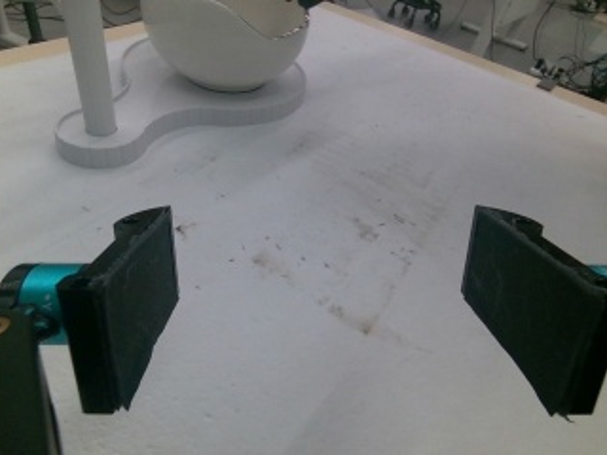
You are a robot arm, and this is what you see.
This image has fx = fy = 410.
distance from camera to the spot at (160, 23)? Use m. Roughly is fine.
roughly 0.29 m
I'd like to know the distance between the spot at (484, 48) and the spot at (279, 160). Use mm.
roughly 2913 mm
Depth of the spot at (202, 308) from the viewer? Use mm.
roughly 199 mm
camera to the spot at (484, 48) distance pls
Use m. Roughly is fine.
roughly 2.72 m
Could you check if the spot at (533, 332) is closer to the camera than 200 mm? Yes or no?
yes
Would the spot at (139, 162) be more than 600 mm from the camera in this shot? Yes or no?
no
